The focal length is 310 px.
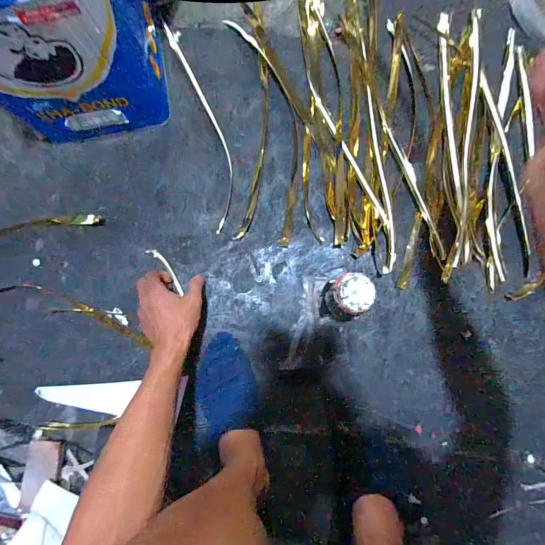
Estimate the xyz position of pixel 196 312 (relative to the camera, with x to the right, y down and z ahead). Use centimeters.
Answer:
(-11.2, 5.9, 45.2)

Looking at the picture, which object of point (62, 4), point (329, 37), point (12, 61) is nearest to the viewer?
point (62, 4)

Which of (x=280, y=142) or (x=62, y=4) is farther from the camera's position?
(x=280, y=142)

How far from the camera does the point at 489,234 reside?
0.500 meters

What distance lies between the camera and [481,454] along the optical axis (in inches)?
19.28

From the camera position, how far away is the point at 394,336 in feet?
1.724

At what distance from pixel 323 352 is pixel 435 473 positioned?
252mm

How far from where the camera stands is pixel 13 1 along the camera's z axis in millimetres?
327

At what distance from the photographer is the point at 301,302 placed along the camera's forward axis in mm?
530

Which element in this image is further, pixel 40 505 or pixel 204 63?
pixel 204 63

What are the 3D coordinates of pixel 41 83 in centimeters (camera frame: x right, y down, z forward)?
(-32.5, -26.7, 43.2)

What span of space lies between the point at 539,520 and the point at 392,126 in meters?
0.657

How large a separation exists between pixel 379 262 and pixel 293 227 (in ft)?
0.528

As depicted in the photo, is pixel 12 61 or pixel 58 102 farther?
pixel 58 102

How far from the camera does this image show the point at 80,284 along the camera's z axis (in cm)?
53.5

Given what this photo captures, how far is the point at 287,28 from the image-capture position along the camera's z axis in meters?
0.562

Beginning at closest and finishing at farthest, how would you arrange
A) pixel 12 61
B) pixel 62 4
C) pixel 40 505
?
1. pixel 62 4
2. pixel 12 61
3. pixel 40 505

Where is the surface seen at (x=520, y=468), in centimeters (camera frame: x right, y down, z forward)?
(38.7, 30.6, 47.9)

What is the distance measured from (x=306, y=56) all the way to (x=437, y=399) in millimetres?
638

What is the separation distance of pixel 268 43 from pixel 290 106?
0.127m

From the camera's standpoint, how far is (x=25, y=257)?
1.763 ft

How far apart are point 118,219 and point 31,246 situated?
0.159 metres

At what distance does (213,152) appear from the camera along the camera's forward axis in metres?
0.556
